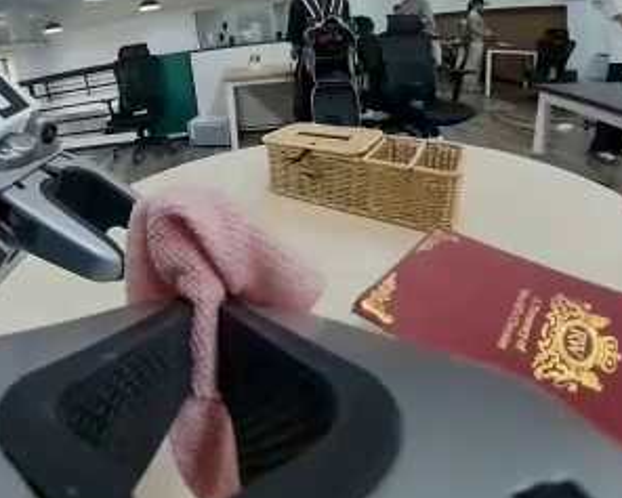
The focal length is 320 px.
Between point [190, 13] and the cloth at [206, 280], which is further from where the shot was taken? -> point [190, 13]
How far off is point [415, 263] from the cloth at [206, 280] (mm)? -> 267 mm
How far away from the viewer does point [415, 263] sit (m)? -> 0.337 m
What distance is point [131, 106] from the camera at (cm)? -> 259.1 cm
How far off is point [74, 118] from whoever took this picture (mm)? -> 3019 mm
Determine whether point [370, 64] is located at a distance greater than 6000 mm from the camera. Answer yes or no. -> no
